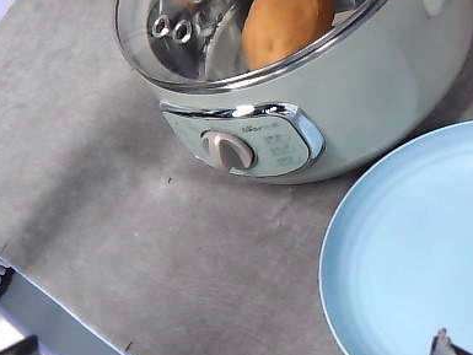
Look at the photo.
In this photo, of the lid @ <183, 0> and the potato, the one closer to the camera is the potato.
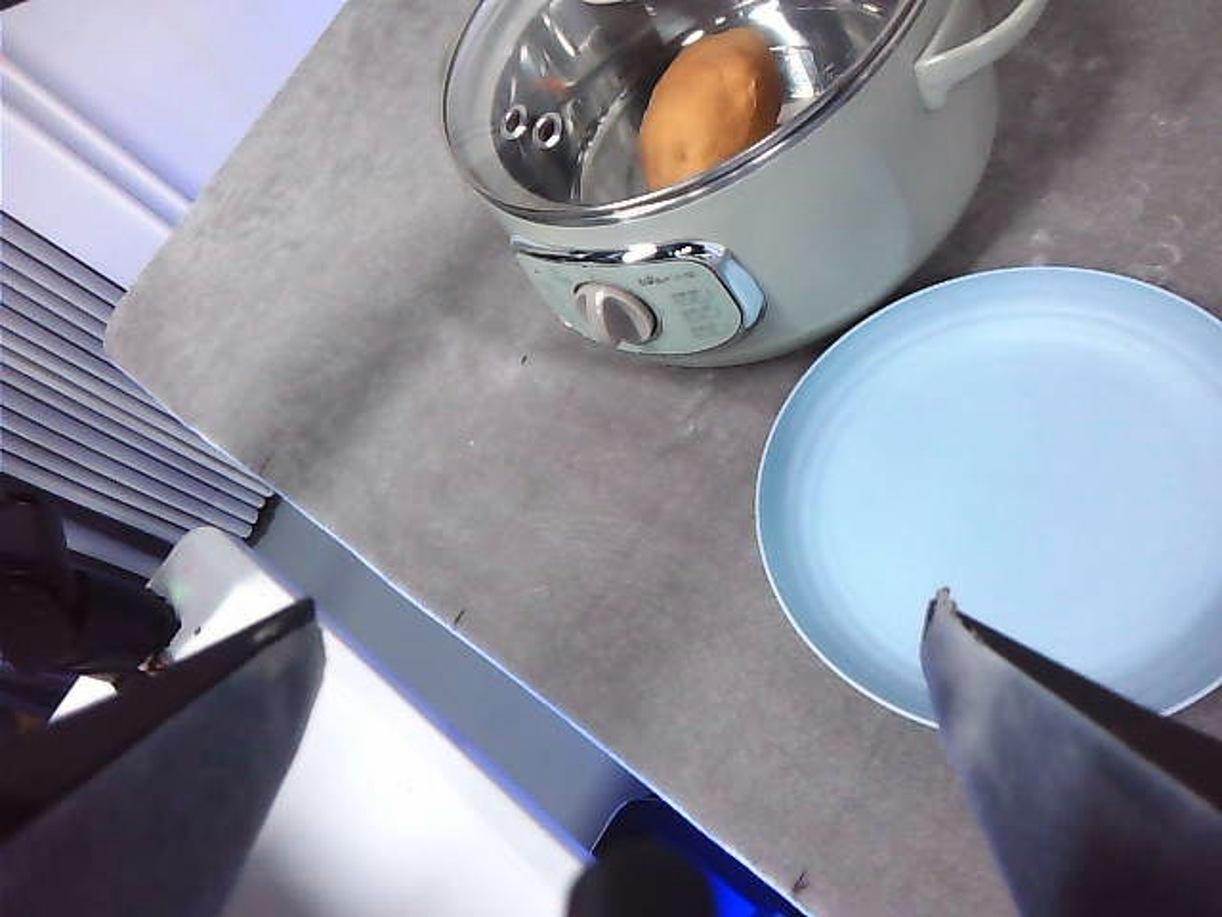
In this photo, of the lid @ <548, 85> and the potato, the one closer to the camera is the potato.
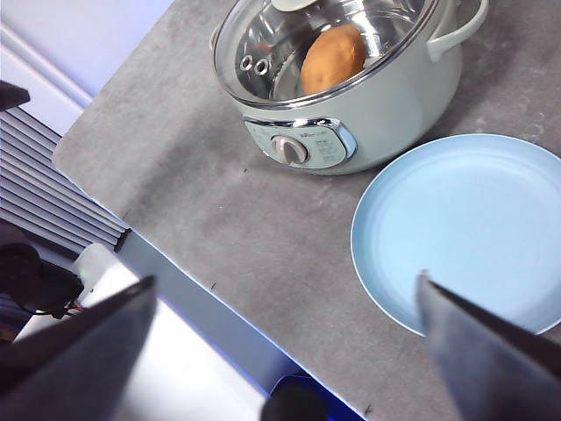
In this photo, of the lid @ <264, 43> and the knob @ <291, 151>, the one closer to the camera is the knob.
